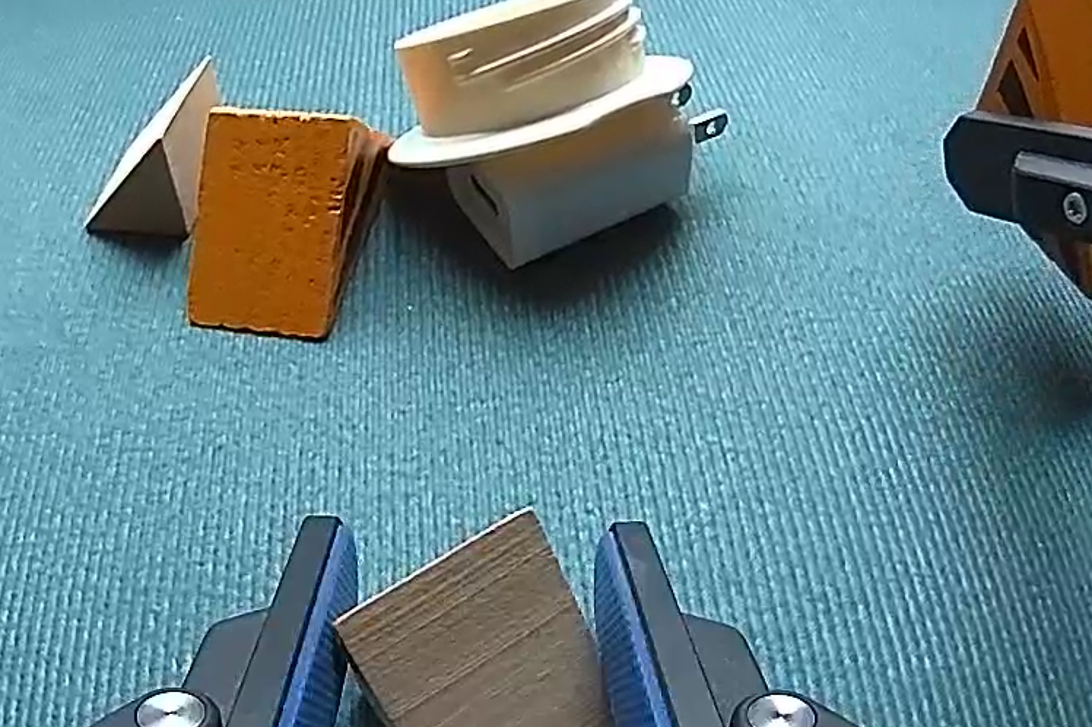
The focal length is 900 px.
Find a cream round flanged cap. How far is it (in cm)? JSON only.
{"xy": [542, 81], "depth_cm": 16.2}
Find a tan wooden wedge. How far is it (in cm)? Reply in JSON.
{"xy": [479, 673], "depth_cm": 10.8}
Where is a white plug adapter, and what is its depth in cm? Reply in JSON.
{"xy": [586, 190], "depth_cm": 17.0}
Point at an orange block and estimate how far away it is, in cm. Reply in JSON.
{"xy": [1060, 66], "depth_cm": 12.8}
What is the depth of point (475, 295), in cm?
17.5
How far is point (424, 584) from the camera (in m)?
0.106
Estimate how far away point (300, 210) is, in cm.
16.7
